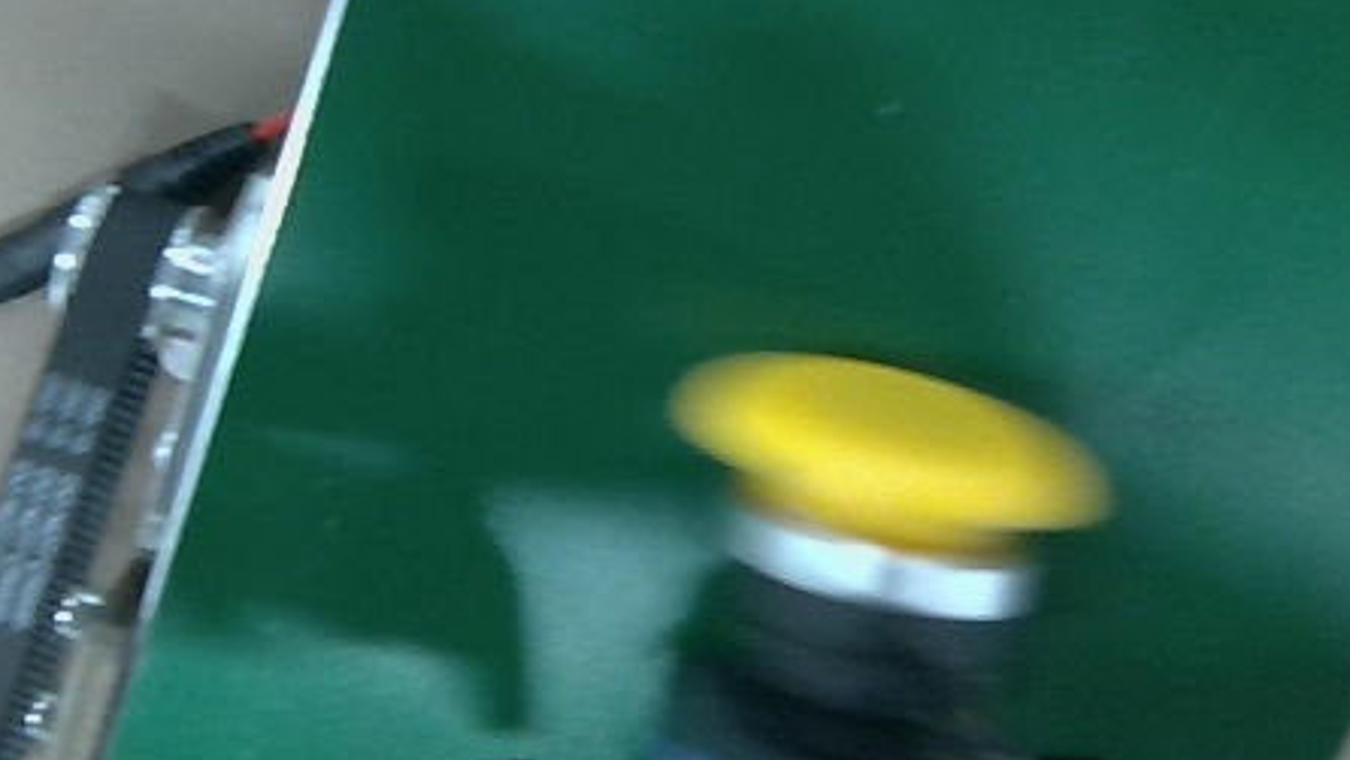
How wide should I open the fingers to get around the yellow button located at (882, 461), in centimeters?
It's about 2.1 cm across.

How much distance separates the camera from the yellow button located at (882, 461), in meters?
Roughly 0.156 m from the viewpoint.

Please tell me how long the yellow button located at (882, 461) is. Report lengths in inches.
It's about 2.2 in long.

